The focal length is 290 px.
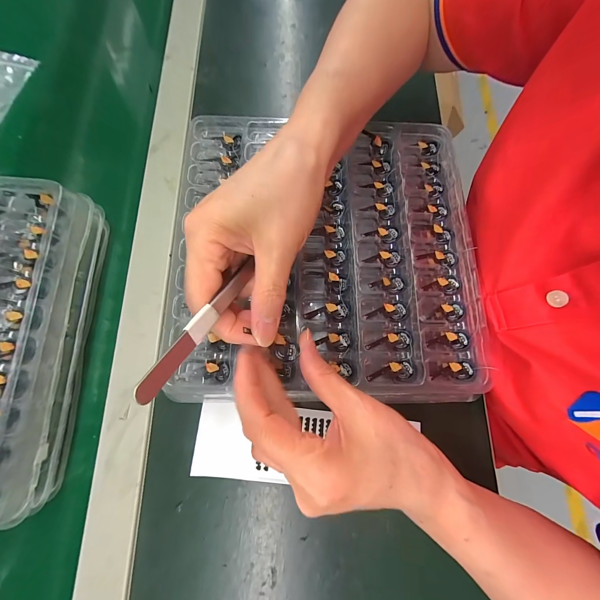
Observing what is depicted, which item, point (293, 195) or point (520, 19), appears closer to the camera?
point (293, 195)

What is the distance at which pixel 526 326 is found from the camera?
0.709 feet

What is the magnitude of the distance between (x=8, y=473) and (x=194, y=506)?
0.432 feet

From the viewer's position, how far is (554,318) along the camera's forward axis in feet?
0.66

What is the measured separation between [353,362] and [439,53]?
28.6 cm

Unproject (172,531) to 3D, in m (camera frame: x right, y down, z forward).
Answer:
(-0.104, 0.189, 0.237)

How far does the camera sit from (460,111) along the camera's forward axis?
27.15 inches

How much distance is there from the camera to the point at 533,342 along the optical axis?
0.21 m

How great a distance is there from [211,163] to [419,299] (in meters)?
0.23

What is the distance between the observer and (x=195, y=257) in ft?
0.51

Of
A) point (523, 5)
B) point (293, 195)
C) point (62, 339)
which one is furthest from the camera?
point (62, 339)

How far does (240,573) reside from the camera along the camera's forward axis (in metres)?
0.23

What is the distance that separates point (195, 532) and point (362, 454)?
0.602ft

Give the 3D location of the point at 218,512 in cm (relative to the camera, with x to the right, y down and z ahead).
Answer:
(-6.7, 17.5, 24.0)

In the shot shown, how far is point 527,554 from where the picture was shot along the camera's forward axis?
180mm

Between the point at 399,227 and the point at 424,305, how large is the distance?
75 millimetres

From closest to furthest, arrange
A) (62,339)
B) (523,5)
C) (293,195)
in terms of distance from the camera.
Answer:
1. (293,195)
2. (523,5)
3. (62,339)

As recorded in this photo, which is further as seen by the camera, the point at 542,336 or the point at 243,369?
the point at 542,336

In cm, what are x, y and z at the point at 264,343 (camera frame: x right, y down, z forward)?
(-2.1, 2.6, 17.0)

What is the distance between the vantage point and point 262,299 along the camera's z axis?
163mm

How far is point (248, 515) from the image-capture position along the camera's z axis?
238 millimetres

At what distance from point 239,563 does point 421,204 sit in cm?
34.3

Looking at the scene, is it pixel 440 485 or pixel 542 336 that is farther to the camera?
pixel 542 336
